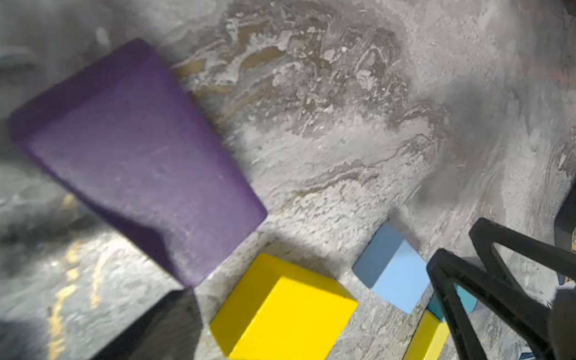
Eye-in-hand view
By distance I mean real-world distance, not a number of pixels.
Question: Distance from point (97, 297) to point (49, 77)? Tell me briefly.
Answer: distance from point (49, 77) to point (97, 297) is roughly 0.060 m

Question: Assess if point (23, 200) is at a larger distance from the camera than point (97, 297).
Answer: No

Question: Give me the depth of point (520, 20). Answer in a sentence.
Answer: Relative to the camera, point (520, 20) sits at a depth of 0.195 m.

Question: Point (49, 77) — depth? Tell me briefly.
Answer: The distance between the lens and point (49, 77) is 0.092 m.

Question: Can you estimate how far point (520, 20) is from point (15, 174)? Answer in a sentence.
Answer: Taking depth into account, point (15, 174) and point (520, 20) are 0.239 m apart.

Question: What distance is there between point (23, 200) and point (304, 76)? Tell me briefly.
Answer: Point (23, 200) and point (304, 76) are 0.077 m apart.

